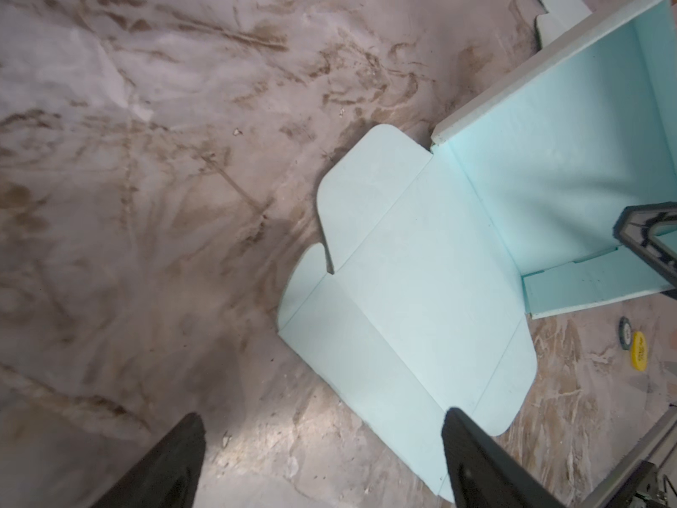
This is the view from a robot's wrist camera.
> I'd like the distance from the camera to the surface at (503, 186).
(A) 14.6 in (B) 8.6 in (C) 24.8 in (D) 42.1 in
B
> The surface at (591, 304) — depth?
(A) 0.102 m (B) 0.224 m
B
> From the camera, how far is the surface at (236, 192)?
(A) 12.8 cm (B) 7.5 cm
A
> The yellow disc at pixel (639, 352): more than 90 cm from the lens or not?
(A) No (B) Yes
A
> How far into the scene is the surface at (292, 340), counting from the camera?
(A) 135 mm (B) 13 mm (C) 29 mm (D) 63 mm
A
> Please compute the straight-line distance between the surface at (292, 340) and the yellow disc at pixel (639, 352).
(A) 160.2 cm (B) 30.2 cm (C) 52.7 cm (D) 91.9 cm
C
